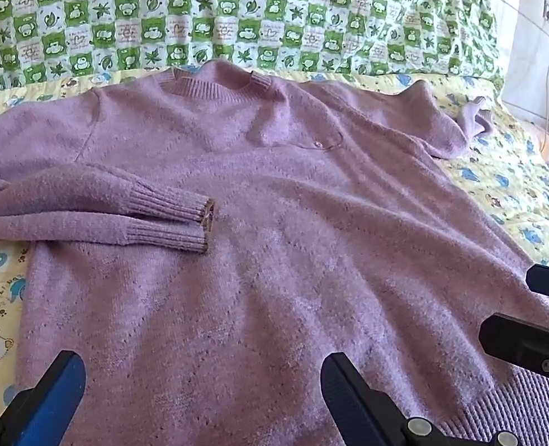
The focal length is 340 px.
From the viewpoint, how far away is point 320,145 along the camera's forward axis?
0.47 meters

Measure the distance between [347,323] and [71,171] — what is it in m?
0.28

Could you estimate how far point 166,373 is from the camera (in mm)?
212

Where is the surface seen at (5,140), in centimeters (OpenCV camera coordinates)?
(-34.9, -12.5, 35.3)

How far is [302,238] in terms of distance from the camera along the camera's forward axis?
0.33 metres

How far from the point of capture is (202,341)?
0.24m

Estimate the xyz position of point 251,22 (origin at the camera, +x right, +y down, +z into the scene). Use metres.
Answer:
(-0.023, -0.376, 0.573)

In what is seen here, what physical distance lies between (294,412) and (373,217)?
0.744ft

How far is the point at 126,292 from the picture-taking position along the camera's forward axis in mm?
255

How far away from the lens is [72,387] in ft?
0.28

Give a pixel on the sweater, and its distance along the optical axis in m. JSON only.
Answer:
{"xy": [254, 278], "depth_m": 0.287}

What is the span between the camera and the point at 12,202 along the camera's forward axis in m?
0.27

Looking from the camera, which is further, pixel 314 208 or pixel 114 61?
pixel 114 61

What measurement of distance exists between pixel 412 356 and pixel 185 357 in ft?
0.58

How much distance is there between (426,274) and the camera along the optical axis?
0.32m

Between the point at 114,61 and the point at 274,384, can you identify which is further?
the point at 114,61

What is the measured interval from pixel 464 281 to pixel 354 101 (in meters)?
0.34

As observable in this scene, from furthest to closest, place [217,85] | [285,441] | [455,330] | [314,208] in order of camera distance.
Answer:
1. [217,85]
2. [314,208]
3. [455,330]
4. [285,441]
